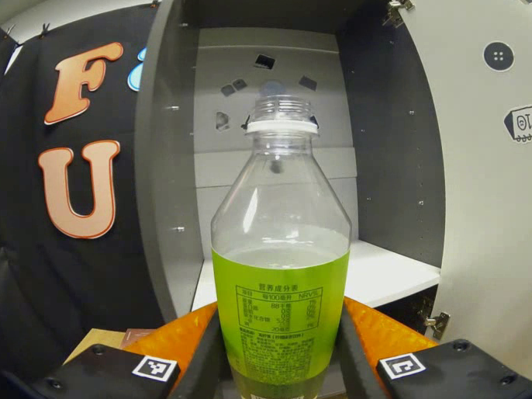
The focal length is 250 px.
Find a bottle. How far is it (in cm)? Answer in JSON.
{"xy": [280, 271], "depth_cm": 8.4}
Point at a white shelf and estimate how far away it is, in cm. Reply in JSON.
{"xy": [380, 273], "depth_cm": 33.6}
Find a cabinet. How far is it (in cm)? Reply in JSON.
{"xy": [163, 162], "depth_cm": 25.2}
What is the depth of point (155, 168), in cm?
22.2
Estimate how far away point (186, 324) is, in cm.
10.2
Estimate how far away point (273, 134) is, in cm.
10.0
